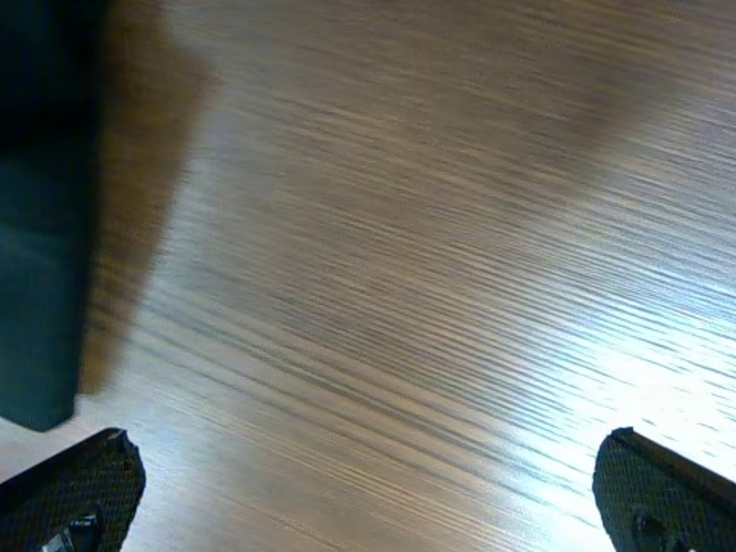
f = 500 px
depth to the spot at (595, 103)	107 millimetres.
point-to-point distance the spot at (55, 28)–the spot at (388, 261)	109 millimetres.
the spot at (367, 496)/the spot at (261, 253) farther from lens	The spot at (367, 496).
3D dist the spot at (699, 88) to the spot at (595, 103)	19 millimetres.
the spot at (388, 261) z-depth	141 millimetres.
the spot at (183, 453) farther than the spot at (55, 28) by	87 millimetres.
